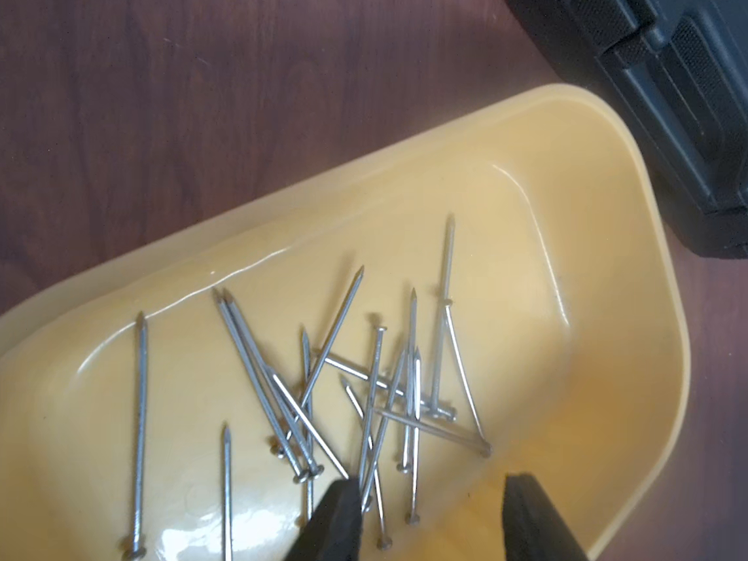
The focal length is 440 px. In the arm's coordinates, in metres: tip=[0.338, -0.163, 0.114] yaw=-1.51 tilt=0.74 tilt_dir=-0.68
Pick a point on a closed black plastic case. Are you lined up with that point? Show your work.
Closed black plastic case: pixel (694, 42)
Where the gripper would land if it went straight down: (310, 389)
Offset right in the picture ≈ 0.179 m
Offset up in the picture ≈ 0.153 m
Picture right, in the arm's axes = (cos(yaw), sin(yaw)) = (cos(-1.51), sin(-1.51)) = (0.061, -0.998)
Picture up, in the arm's axes = (-sin(yaw), cos(yaw)) = (0.998, 0.061)
Move = offset right × picture right + offset up × picture up = 0.179 × (0.061, -0.998) + 0.153 × (0.998, 0.061) = (0.164, -0.169) m
Target = tip + move = (0.338, -0.163) + (0.164, -0.169) = (0.502, -0.332) m
Length of the move = √(0.164² + (-0.169)²) = 0.235 m
Lined up (within 0.02 m)? 0.235 ≥ 0.02, so no
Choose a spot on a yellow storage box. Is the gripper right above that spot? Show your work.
Yellow storage box: pixel (599, 381)
Where the gripper would land if it went straight down: (310, 389)
Offset right in the picture ≈ 0.140 m
Offset up in the picture ≈ -0.010 m
Picture right, in the arm's axes = (cos(yaw), sin(yaw)) = (cos(-1.51), sin(-1.51)) = (0.061, -0.998)
Picture up, in the arm's axes = (-sin(yaw), cos(yaw)) = (0.998, 0.061)
Move = offset right × picture right + offset up × picture up = 0.140 × (0.061, -0.998) + (-0.010) × (0.998, 0.061) = (-0.001, -0.140) m
Target = tip + move = (0.338, -0.163) + (-0.001, -0.140) = (0.337, -0.303) m
Length of the move = √((-0.001)² + (-0.140)²) = 0.140 m
Lined up (within 0.02 m)? 0.140 ≥ 0.02, so no
